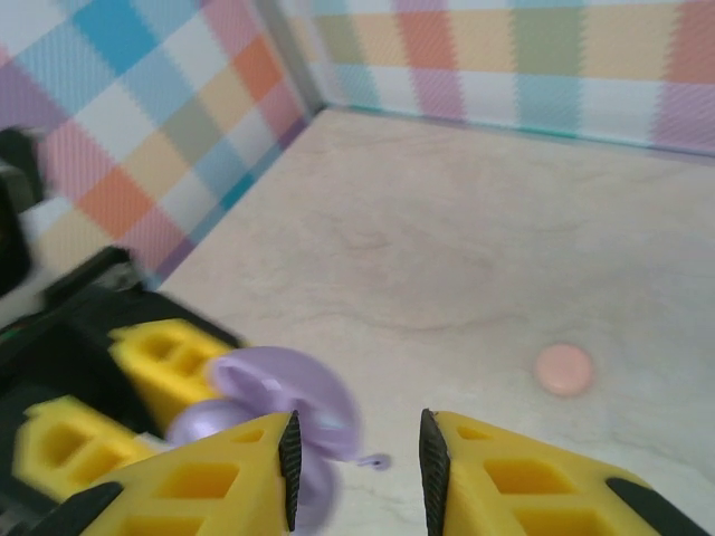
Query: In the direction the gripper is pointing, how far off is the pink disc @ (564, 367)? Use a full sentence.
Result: The approach depth from the fingertips to the pink disc @ (564, 367) is about 25.8 cm.
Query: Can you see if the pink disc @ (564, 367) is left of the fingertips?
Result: No
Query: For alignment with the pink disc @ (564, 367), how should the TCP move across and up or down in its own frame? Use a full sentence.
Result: The alignment correction needed for the pink disc @ (564, 367) in gripper coordinates is 19.6 cm to the right and 19.0 cm down.
